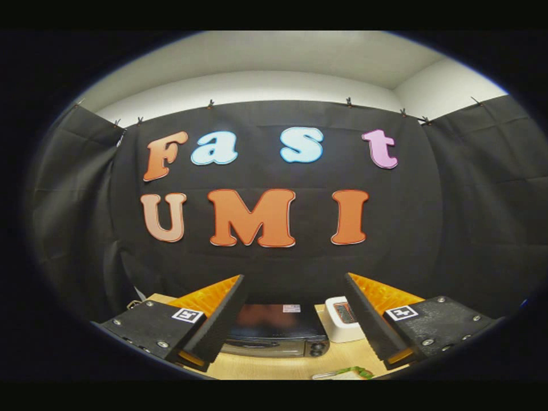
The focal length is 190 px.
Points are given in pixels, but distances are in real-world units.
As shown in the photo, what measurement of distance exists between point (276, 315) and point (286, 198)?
0.518 meters

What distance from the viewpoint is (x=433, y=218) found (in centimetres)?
74.9

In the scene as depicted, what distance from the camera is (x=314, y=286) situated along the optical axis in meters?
0.761

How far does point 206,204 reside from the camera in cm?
80.6

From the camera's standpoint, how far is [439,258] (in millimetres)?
723

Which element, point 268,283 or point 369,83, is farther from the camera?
point 369,83

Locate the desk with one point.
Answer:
(290, 365)

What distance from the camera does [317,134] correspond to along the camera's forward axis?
2.614 feet

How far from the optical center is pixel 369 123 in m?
0.805

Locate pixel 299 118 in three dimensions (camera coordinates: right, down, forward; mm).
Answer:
(111, -488, 813)

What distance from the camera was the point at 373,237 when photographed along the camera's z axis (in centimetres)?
76.5

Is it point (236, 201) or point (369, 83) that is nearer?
point (236, 201)

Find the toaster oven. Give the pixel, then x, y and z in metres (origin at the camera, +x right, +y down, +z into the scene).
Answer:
[277,334], at (-0.004, 0.367, 0.360)

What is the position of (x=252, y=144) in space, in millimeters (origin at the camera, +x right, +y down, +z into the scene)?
(-102, -315, 805)

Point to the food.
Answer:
(350, 373)

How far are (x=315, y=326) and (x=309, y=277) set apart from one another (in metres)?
0.384

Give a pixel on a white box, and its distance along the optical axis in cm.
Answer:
(341, 325), 40.5 cm

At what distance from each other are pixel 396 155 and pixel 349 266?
2.272 ft

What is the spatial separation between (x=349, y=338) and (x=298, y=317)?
19.4 centimetres

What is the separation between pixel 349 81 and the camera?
146.7cm
